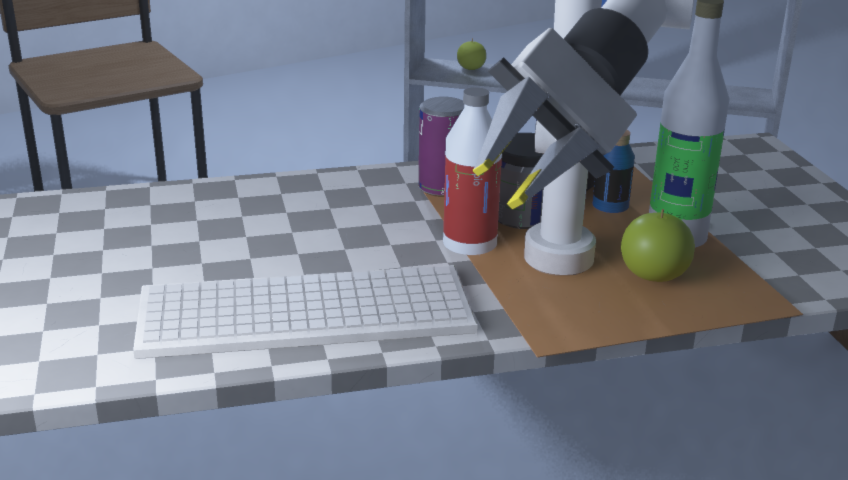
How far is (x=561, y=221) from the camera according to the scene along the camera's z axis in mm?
1242

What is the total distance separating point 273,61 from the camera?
173.79 inches

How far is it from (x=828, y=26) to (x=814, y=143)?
60.72 inches

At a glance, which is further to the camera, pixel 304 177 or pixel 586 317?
pixel 304 177

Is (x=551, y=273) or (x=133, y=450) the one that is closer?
(x=551, y=273)

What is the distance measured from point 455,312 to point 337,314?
0.417ft

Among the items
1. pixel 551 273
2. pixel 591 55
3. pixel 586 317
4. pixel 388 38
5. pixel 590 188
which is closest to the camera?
pixel 591 55

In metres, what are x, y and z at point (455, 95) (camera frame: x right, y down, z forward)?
(0.123, -0.562, 4.162)

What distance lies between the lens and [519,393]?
2.45 metres

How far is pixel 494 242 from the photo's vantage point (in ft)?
4.31

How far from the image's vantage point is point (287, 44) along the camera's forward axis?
4417 millimetres

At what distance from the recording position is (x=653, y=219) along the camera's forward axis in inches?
48.24

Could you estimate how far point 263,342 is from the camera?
43.70 inches

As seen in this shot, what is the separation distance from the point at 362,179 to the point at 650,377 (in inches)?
49.58

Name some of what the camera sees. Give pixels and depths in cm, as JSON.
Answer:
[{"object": "keyboard", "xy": [301, 311], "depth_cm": 115.1}]

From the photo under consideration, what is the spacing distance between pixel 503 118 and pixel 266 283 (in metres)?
0.48

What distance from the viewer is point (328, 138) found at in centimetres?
375.9

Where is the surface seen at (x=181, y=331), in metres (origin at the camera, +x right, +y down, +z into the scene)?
(-0.252, 0.095, 1.113)
